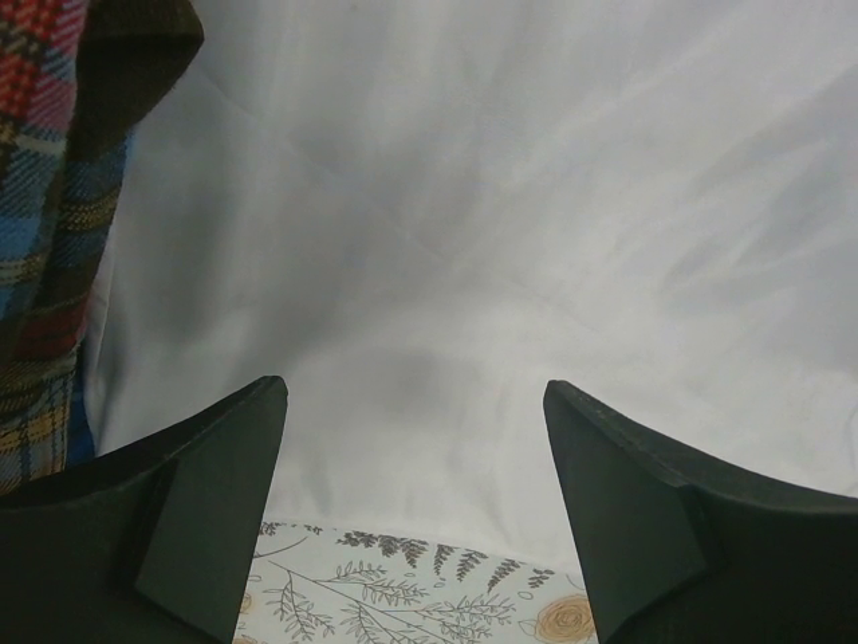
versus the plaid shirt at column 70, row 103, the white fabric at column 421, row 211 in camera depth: farther
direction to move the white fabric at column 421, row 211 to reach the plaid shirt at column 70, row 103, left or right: left
